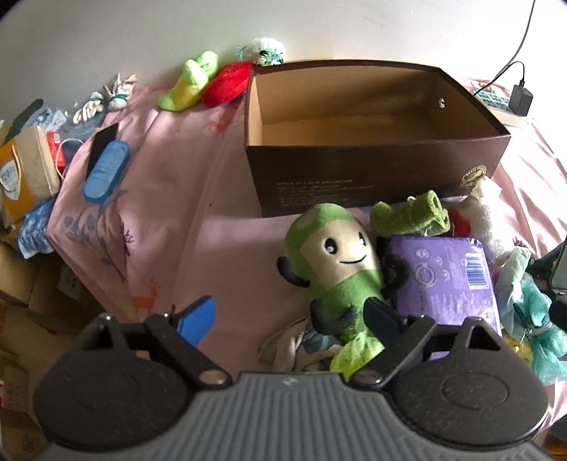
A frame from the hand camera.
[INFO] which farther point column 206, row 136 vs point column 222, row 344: point column 206, row 136
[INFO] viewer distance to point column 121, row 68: 0.517 m
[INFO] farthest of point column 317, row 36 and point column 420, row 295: point column 317, row 36
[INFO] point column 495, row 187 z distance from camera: 0.255 m
